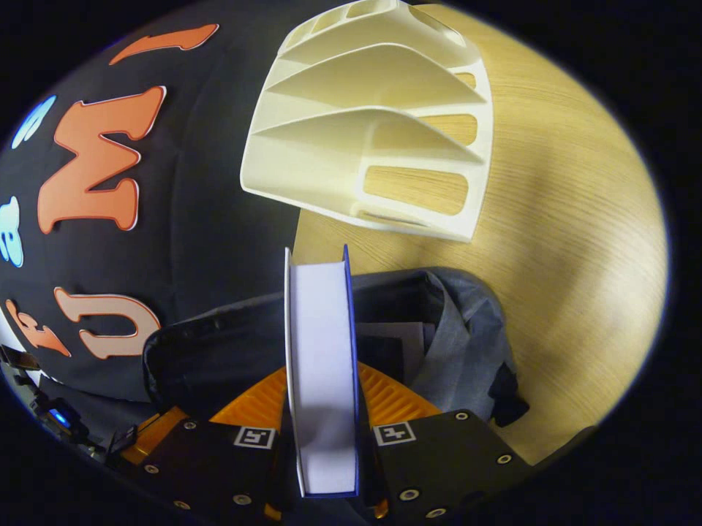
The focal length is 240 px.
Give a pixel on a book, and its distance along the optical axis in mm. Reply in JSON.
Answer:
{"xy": [321, 365], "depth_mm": 94}

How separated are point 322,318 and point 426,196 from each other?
0.224 metres

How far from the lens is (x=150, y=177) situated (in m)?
0.305

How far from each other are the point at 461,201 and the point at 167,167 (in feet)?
1.647

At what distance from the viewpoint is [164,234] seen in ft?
1.254

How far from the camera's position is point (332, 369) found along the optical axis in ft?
0.308

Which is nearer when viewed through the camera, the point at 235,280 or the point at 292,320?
the point at 292,320

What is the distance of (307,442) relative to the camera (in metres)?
0.075

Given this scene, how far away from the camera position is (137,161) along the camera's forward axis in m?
0.270

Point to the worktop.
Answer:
[561, 242]

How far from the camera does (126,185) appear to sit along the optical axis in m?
0.275

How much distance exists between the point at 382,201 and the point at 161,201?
0.426 meters

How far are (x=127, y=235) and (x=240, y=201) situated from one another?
282mm

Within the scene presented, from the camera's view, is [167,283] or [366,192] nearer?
[366,192]

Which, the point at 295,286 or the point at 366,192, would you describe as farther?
the point at 366,192

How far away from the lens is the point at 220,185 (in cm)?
42.3

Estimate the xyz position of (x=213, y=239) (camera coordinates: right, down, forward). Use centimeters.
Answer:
(-32.3, -6.7, 48.6)

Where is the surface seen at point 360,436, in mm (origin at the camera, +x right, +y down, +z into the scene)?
(7, 74, 66)

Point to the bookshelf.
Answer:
[372,139]

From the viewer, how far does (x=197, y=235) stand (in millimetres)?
457
